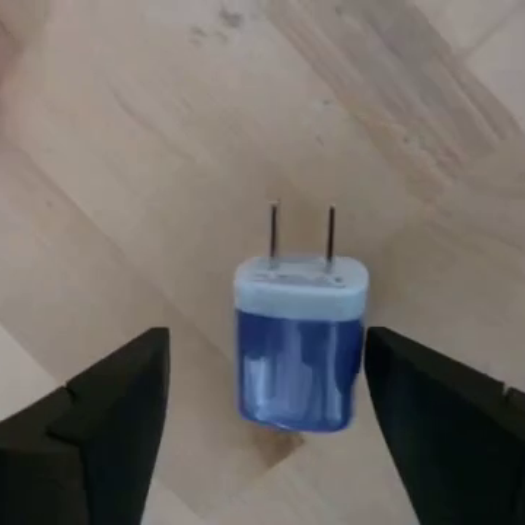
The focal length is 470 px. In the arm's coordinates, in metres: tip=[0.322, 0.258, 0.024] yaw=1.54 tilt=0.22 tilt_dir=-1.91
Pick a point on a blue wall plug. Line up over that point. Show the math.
Blue wall plug: at (299, 343)
Where the gripper would land: (266, 344)
Error right in the picture ~ 0.008 m
Error up in the picture ~ 0.006 m
Picture right, in the arm's axes = (cos(yaw), sin(yaw)) = (cos(1.54), sin(1.54)) = (0.031, 1.000)
Picture up, in the arm's axes = (-sin(yaw), cos(yaw)) = (-1.000, 0.031)
Move = error right * picture right + error up * picture up = 0.008 * (0.031, 1.000) + 0.006 * (-1.000, 0.031) = (-0.006, 0.008) m
Goal = tip + move = (0.322, 0.258) + (-0.006, 0.008) = (0.316, 0.266) m
Length of the move = sqrt((-0.006)**2 + 0.008**2) = 0.010 m
Already lined up (within 0.02 m)? 0.010 < 0.02, so yes
